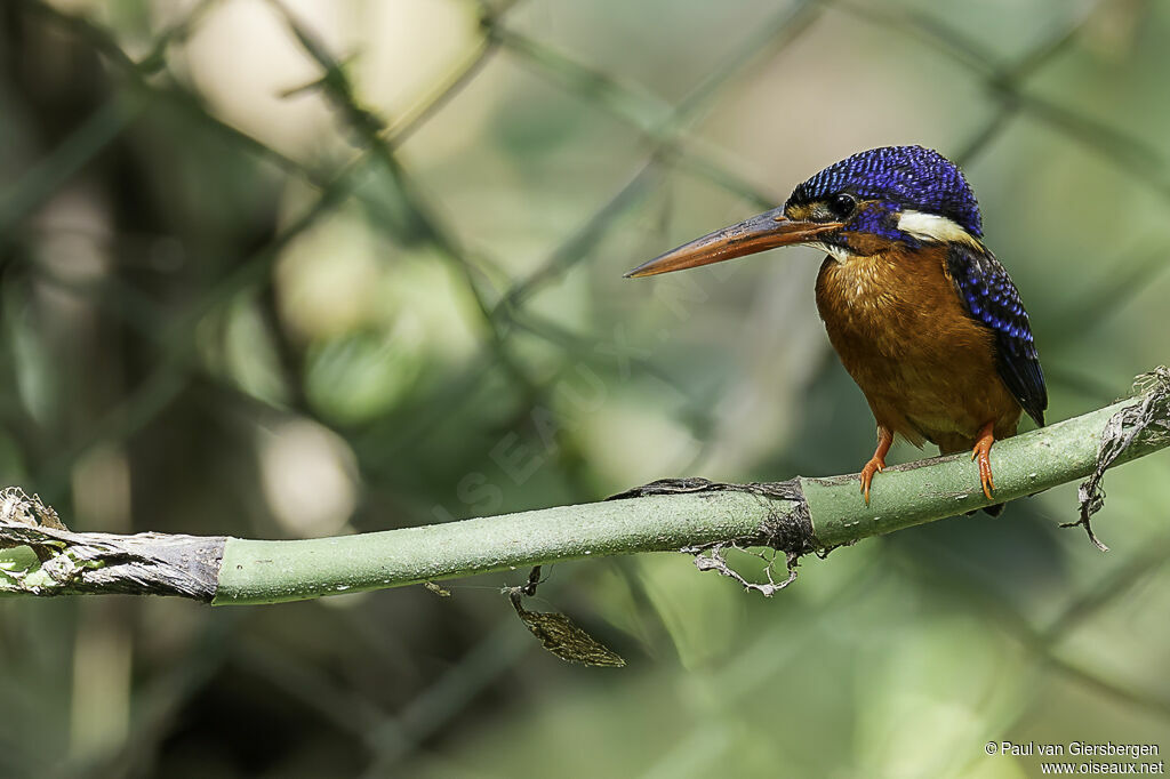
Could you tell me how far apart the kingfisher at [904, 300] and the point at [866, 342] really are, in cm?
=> 1.1 centimeters
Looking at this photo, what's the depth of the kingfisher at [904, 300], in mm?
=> 341 millimeters
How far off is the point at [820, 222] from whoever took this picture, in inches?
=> 13.1 inches
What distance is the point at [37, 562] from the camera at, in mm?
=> 278 millimeters
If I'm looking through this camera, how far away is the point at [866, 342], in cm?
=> 34.4 centimeters
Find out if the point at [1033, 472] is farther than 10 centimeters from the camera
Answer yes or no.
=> yes
